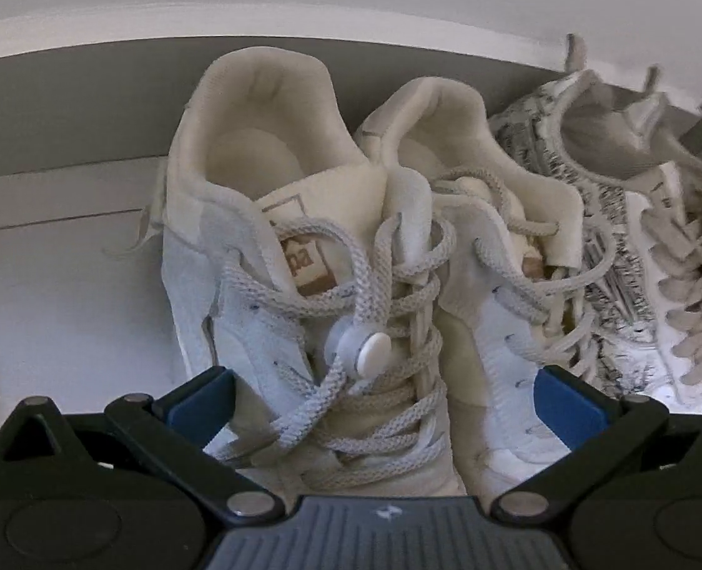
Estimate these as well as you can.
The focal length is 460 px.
Comparing the grey-patterned white sneaker at (x=646, y=240) and the skirting board at (x=52, y=117), the more distant object is the grey-patterned white sneaker.
The grey-patterned white sneaker at (x=646, y=240) and the skirting board at (x=52, y=117) sit about 30.6 centimetres from each other.
By my estimate, the spot at pixel (x=159, y=320) is 20.3 centimetres from the camera.
Checking the spot at pixel (x=146, y=358) against the spot at pixel (x=632, y=38), the one with less depth is the spot at pixel (x=146, y=358).
Along the camera's viewing axis, the spot at pixel (x=87, y=218) is 21.0 centimetres out.
Depth-wise, the spot at pixel (x=642, y=2) exceeds the spot at pixel (x=161, y=306) by 3.2 centimetres.
